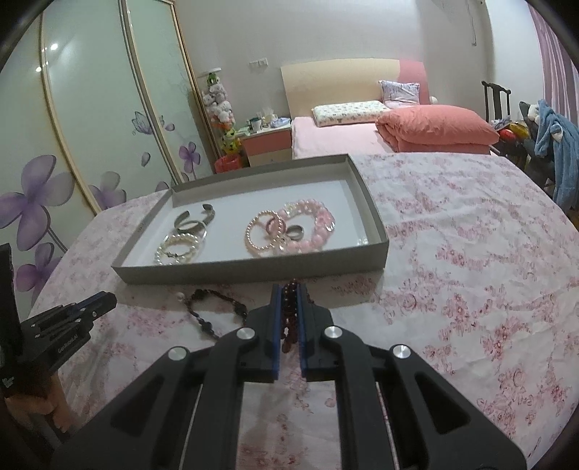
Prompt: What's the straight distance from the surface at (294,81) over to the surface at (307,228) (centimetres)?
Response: 205.0 centimetres

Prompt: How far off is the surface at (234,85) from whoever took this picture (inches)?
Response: 70.1 inches

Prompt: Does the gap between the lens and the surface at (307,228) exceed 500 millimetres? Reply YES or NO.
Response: NO

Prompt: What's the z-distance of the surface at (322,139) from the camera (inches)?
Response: 54.1 inches

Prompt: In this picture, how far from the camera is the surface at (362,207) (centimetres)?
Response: 25.6 centimetres

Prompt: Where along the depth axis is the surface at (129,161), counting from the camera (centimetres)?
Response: 104.3 centimetres

